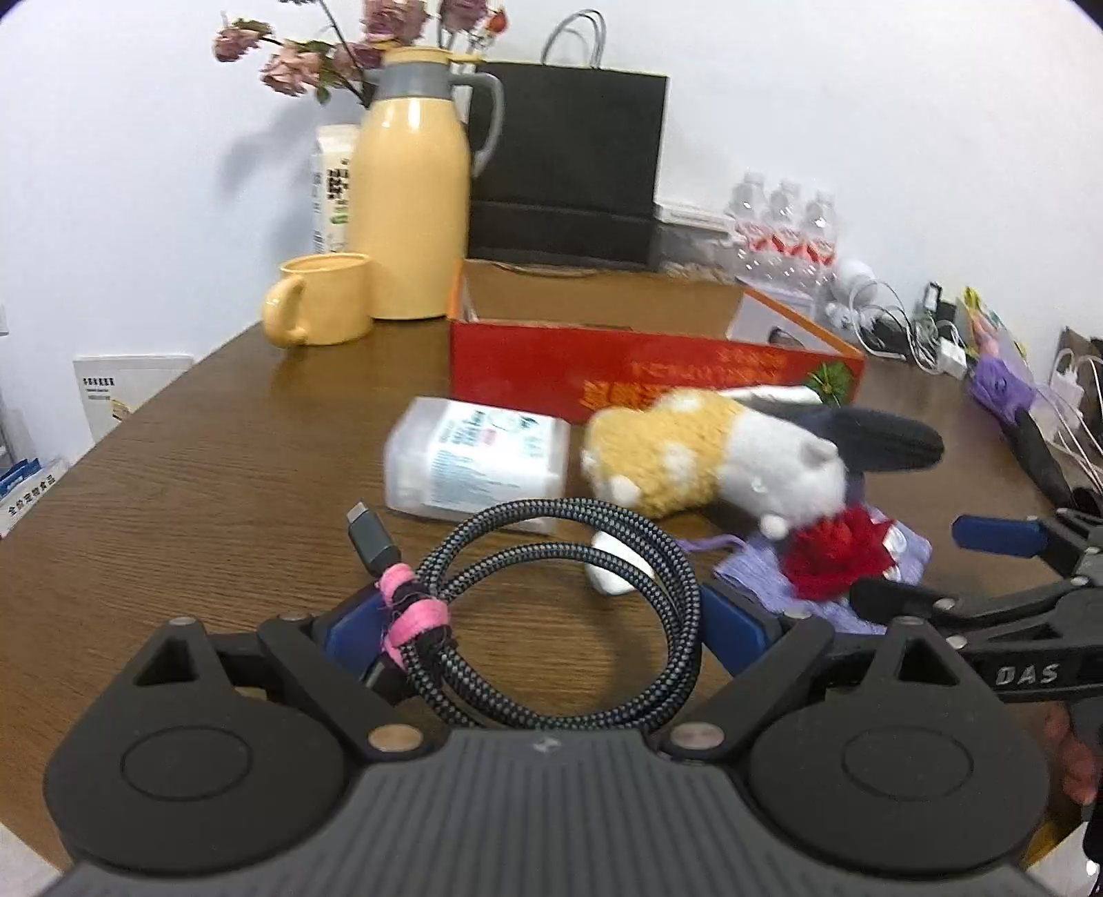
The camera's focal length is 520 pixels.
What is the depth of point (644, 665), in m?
0.187
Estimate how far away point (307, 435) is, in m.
0.311
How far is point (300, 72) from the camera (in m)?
0.408
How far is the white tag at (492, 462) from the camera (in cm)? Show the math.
Physical span ≈ 5.4 cm
Endpoints: (427, 451), (546, 471)
Apparent span = √((546 - 427)² + (471 - 451)²) = 121 px
Depth = focal length × physical span / apparent span = 520 × 5.4 / 121 = 23.2 cm
